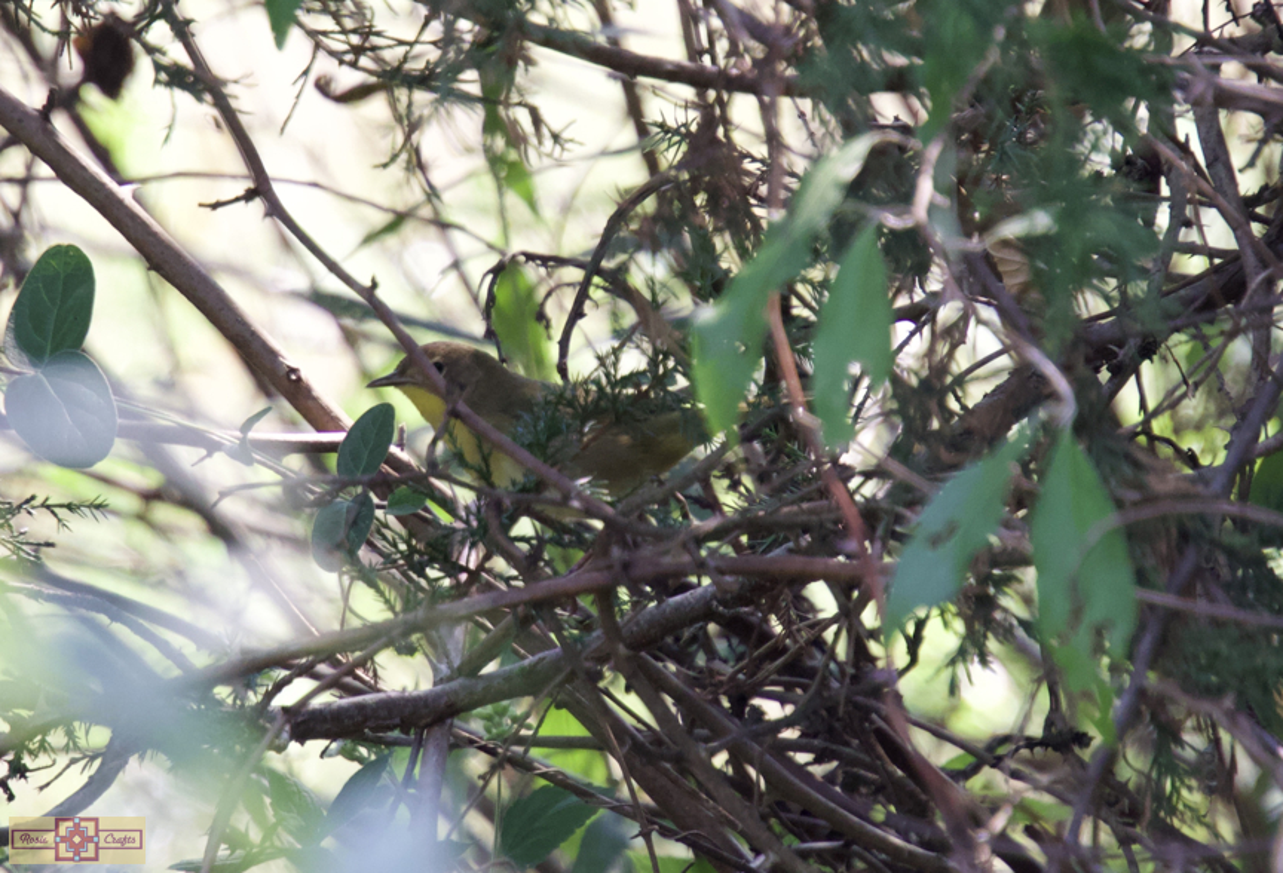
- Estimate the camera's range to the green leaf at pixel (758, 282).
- ~324 mm.
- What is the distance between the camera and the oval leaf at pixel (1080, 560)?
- ~319 mm.
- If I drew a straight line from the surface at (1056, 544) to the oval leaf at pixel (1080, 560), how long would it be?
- ~6 mm.
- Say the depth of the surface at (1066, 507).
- ~320 mm.
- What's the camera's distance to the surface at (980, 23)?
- ~340 mm.
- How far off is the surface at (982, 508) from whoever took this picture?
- ~316 mm.
